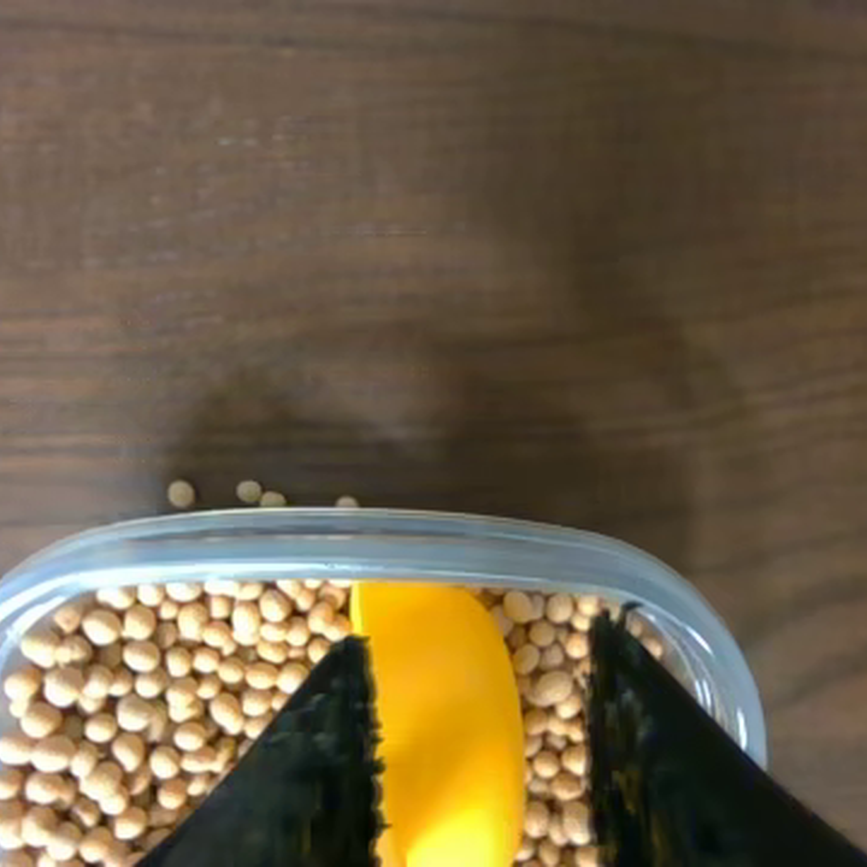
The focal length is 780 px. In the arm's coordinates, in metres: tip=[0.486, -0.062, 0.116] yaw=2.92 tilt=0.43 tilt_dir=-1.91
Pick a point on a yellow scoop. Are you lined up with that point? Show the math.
Yellow scoop: at (446, 694)
Going straight down, the gripper lands at: (442, 600)
Error right in the image ~ 0.000 m
Error up in the image ~ -0.015 m
Image right, in the arm's axes = (cos(yaw), sin(yaw)) = (cos(2.92), sin(2.92)) = (-0.976, 0.220)
Image up, in the arm's axes = (-sin(yaw), cos(yaw)) = (-0.220, -0.976)
Move = error right * image right + error up * image up = 0.000 * (-0.976, 0.220) + (-0.015) * (-0.220, -0.976) = (0.003, 0.015) m
Goal = tip + move = (0.486, -0.062) + (0.003, 0.015) = (0.489, -0.047) m
Distance to move = sqrt(0.003**2 + 0.015**2) = 0.015 m
Lined up (within 0.02 m)? 0.015 < 0.02, so yes
